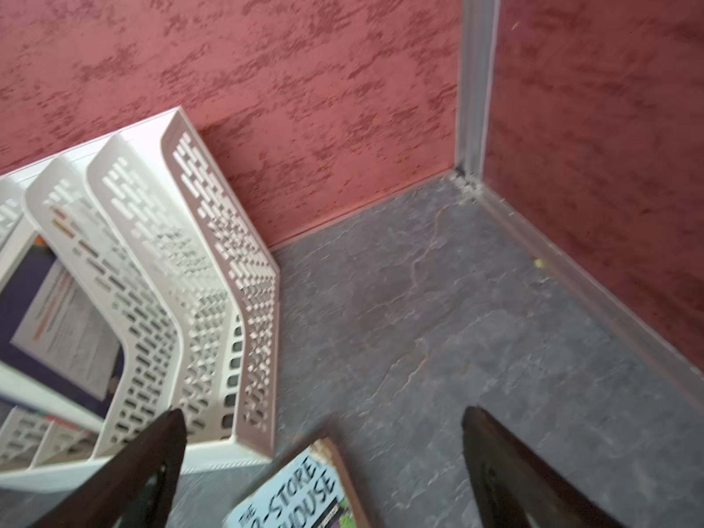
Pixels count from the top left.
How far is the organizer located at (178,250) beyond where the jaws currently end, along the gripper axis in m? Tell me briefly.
Roughly 0.342 m ahead of the tips.
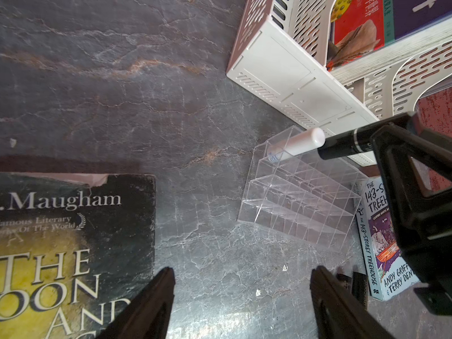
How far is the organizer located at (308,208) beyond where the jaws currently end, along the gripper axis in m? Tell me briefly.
Roughly 0.169 m ahead of the tips.
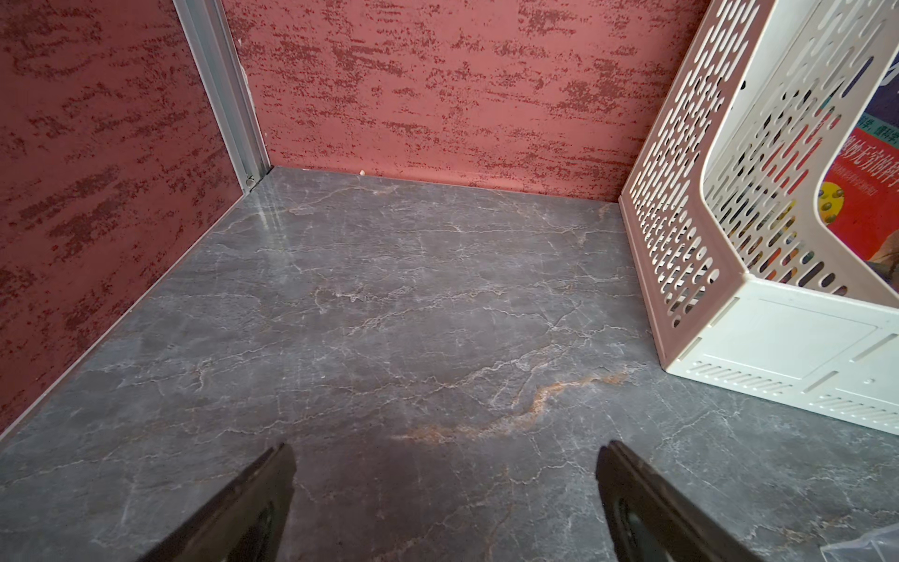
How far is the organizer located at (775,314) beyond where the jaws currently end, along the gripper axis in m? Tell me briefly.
Roughly 0.094 m ahead of the tips.
